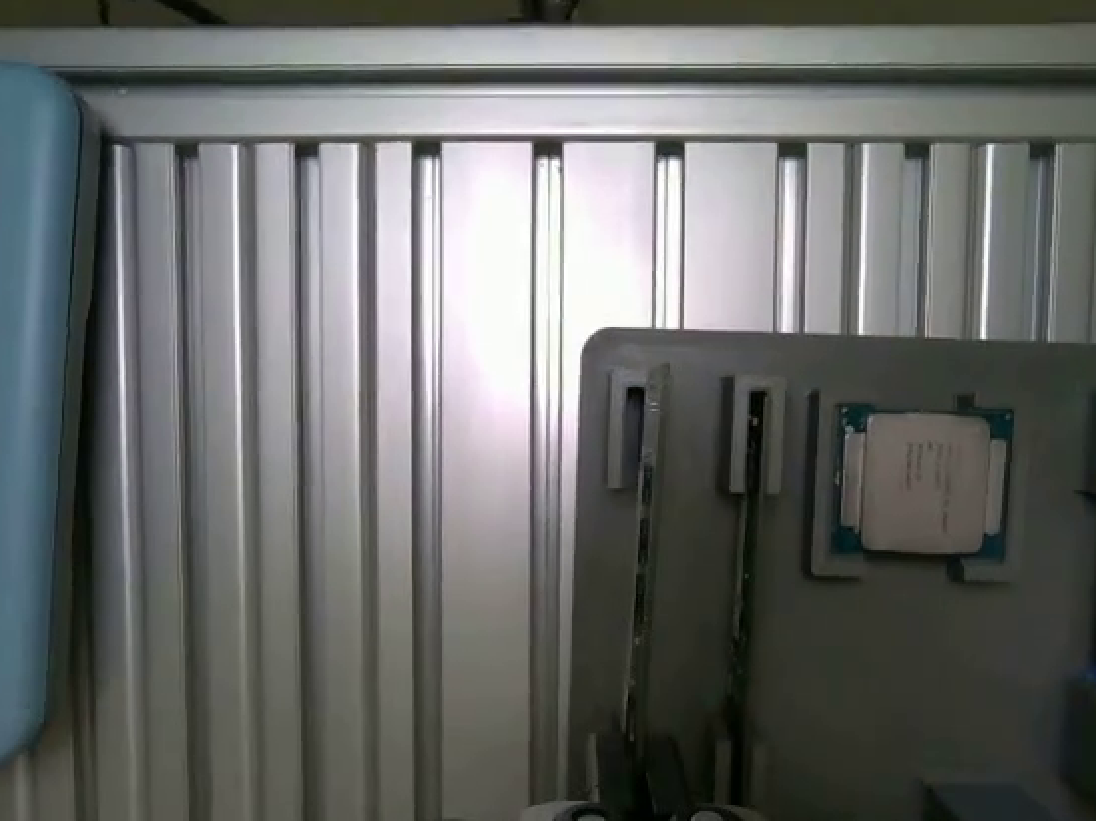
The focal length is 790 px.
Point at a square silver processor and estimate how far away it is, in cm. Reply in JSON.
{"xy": [923, 475], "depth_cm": 23.4}
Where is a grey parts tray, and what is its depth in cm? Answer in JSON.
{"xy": [901, 672], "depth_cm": 25.1}
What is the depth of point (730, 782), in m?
0.246
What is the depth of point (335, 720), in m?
0.268
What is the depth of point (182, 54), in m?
0.255
